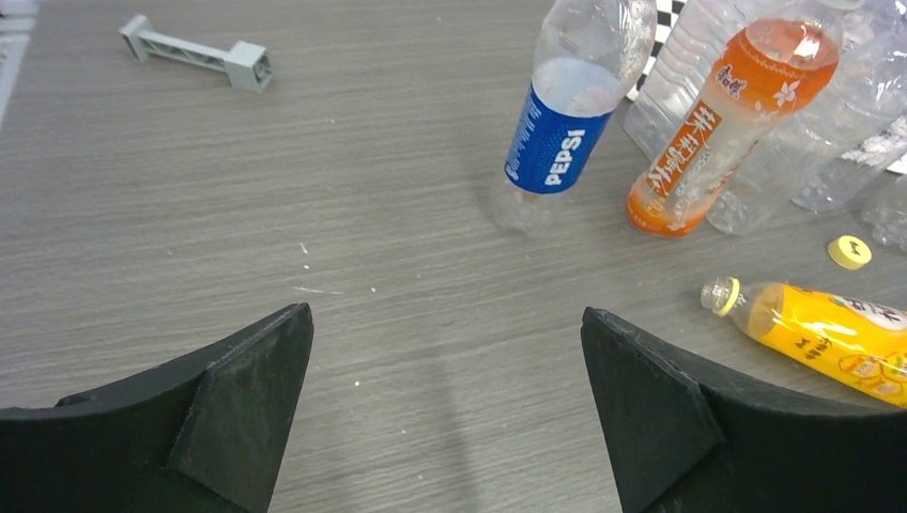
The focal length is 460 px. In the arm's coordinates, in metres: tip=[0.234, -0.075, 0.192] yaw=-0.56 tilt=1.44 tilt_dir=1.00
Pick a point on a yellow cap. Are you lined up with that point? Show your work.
Yellow cap: at (848, 250)
Spot straight below the gripper: (418, 435)
Offset right in the image ≈ 0.381 m
Offset up in the image ≈ 0.163 m
Image right, in the arm's axes = (cos(yaw), sin(yaw)) = (cos(-0.56), sin(-0.56)) = (0.847, -0.531)
Image up, in the arm's axes = (-sin(yaw), cos(yaw)) = (0.531, 0.847)
Move = offset right * image right + offset up * image up = 0.381 * (0.847, -0.531) + 0.163 * (0.531, 0.847) = (0.409, -0.064) m
Target = tip + move = (0.234, -0.075) + (0.409, -0.064) = (0.643, -0.139) m
Length of the move = sqrt(0.409^2 + (-0.064)^2) = 0.414 m
Lined up (within 0.02 m)? 0.414 >= 0.02, so no
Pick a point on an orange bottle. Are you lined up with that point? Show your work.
Orange bottle: at (772, 70)
Spot straight below the gripper: (418, 435)
Offset right in the image ≈ 0.190 m
Offset up in the image ≈ 0.170 m
Image right, in the arm's axes = (cos(yaw), sin(yaw)) = (cos(-0.56), sin(-0.56)) = (0.847, -0.531)
Image up, in the arm's axes = (-sin(yaw), cos(yaw)) = (0.531, 0.847)
Move = offset right * image right + offset up * image up = 0.190 * (0.847, -0.531) + 0.170 * (0.531, 0.847) = (0.251, 0.043) m
Target = tip + move = (0.234, -0.075) + (0.251, 0.043) = (0.485, -0.032) m
Length of the move = sqrt(0.251^2 + 0.043^2) = 0.255 m
Lined up (within 0.02 m)? 0.255 >= 0.02, so no
